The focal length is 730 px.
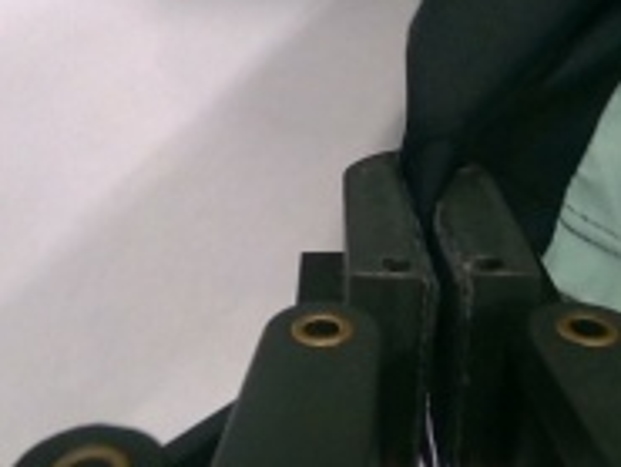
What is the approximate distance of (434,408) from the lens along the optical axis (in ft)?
0.285

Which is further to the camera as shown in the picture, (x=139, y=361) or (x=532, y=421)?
(x=139, y=361)

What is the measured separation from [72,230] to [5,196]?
0.018 m

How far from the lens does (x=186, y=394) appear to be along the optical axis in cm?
15.3

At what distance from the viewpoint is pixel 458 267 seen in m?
0.082

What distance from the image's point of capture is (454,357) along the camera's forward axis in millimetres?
81

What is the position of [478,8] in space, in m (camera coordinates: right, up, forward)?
(0.028, 0.038, 0.120)

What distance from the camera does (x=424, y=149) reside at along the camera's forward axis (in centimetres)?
10.7

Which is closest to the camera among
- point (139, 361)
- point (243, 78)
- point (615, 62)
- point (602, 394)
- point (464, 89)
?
point (602, 394)

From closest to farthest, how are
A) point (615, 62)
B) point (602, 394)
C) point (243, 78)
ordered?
1. point (602, 394)
2. point (615, 62)
3. point (243, 78)

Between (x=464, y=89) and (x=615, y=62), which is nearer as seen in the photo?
(x=464, y=89)

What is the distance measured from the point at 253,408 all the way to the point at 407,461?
0.083 feet

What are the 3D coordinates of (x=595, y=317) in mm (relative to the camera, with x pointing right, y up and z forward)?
(29, -9, 74)

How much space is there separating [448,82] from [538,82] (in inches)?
0.78

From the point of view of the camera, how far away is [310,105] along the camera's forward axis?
7.51 inches

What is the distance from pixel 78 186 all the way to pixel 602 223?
0.115 m

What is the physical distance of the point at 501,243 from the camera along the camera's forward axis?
85 millimetres

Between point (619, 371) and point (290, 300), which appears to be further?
point (290, 300)

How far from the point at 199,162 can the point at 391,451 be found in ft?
0.367

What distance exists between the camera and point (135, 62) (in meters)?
0.190

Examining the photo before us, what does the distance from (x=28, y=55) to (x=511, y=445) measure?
15.8cm

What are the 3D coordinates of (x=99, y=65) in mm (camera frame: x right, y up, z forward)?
(-55, 44, 188)

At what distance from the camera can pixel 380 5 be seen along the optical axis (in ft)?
0.693
